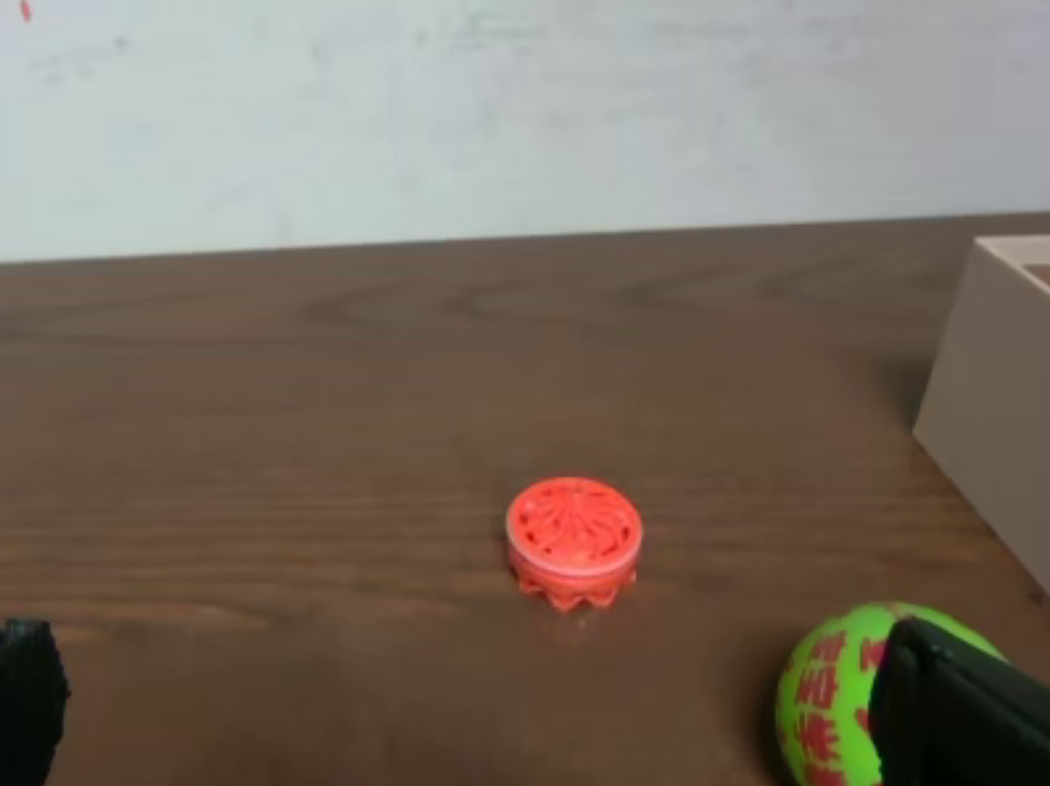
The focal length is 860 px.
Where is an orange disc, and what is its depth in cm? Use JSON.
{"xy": [571, 520], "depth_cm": 33.3}
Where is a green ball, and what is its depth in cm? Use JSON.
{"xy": [829, 755], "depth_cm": 22.7}
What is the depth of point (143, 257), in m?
0.611
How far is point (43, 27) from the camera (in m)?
0.532
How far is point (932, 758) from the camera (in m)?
0.083
